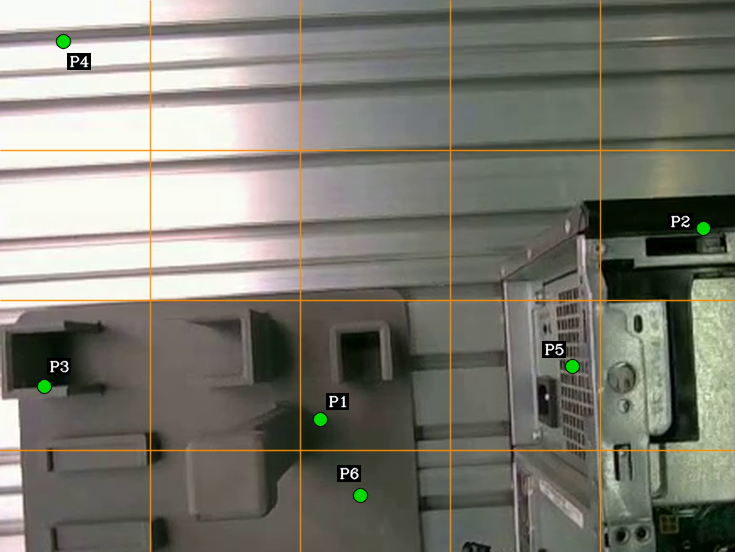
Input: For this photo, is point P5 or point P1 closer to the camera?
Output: Point P5.
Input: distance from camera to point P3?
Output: 36.2 cm.
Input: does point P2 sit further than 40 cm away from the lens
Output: No.
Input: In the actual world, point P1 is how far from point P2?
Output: 22.9 cm.
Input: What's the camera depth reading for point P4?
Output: 40.7 cm.
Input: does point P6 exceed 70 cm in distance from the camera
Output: No.
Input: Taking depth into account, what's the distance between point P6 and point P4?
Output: 31.3 cm.
